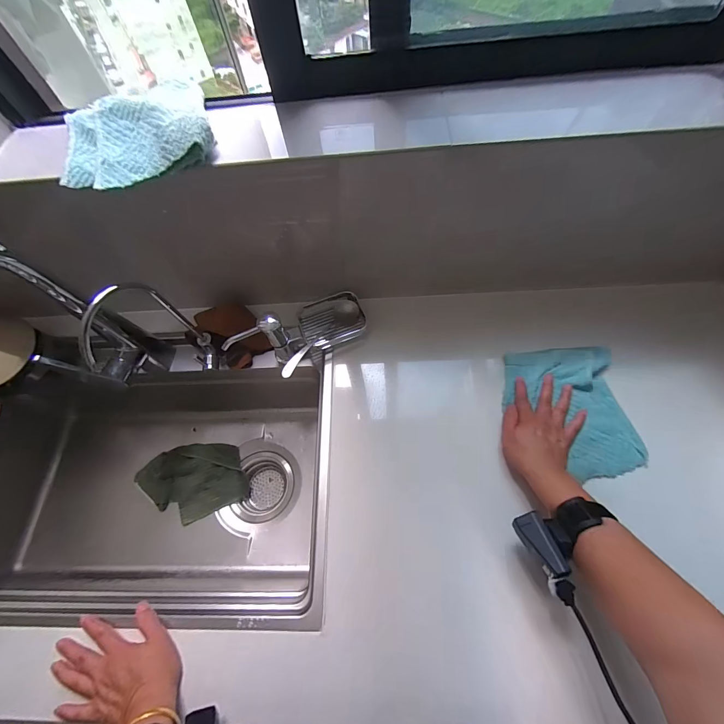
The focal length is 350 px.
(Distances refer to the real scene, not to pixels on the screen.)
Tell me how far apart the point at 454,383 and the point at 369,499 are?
0.230 metres

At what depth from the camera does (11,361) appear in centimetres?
74.4

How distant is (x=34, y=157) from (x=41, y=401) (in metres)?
0.459

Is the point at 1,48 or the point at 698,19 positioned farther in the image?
the point at 1,48

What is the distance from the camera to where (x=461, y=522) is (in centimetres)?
50.0

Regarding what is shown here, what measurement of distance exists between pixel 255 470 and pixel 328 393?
0.333 metres

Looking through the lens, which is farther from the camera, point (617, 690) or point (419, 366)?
point (419, 366)

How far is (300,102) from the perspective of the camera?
0.490 meters

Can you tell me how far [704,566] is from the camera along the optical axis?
1.604 ft

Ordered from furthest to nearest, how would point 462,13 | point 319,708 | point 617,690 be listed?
point 462,13 → point 319,708 → point 617,690

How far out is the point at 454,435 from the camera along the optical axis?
21.35 inches

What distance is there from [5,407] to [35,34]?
2.801 ft

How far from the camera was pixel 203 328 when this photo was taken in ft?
2.125

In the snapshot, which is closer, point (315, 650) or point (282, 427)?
point (315, 650)

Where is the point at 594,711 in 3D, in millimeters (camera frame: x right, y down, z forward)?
(257, 385, 383)

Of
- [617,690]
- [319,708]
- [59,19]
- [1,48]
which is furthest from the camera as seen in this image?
[59,19]

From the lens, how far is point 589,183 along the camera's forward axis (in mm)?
540

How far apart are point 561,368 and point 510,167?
35.2 centimetres

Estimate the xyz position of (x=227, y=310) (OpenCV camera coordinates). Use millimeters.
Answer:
(-253, -96, 653)

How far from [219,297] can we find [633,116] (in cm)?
70.4

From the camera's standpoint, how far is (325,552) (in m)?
0.482

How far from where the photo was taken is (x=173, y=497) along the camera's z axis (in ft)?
2.369

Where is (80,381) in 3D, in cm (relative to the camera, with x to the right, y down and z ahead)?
(-62.6, 4.4, 77.1)
